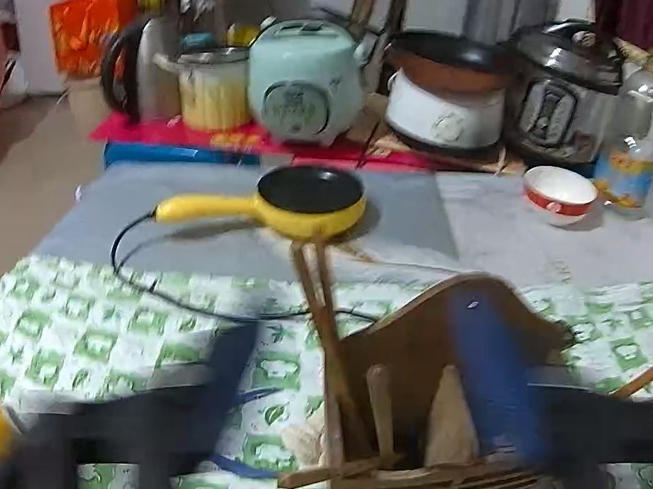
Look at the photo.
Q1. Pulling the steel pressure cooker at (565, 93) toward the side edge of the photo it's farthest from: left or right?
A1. left

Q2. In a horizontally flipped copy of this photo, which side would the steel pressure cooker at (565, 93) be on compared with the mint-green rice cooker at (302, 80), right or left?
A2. left

